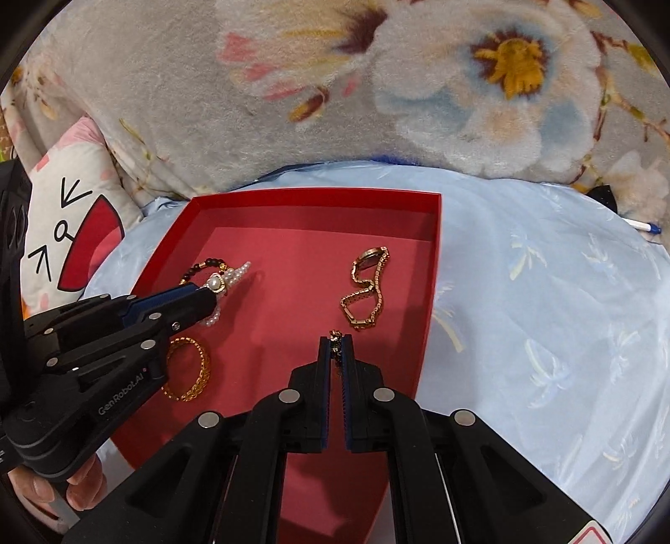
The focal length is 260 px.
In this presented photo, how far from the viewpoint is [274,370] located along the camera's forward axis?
17.0cm

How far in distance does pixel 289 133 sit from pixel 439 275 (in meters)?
0.219

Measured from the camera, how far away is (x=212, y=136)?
267 millimetres

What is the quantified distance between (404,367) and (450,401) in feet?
0.122

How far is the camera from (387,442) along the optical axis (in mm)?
63

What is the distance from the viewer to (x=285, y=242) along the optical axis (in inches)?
9.06

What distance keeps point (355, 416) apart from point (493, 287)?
0.464 feet

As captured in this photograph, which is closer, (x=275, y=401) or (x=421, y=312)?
(x=275, y=401)

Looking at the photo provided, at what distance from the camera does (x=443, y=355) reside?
0.493 feet

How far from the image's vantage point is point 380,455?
12.6 cm

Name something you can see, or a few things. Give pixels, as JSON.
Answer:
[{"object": "gold chain bracelet", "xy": [189, 368]}, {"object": "thin gold chain", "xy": [336, 340]}]

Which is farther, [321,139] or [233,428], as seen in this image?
[321,139]

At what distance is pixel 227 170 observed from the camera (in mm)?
325

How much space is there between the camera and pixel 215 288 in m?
0.175

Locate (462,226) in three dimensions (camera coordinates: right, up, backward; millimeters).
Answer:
(103, 45, -190)

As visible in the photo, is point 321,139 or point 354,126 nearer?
point 354,126

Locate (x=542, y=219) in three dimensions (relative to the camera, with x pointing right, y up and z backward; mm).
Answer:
(186, 56, -174)

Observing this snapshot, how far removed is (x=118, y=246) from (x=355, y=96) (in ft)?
1.392
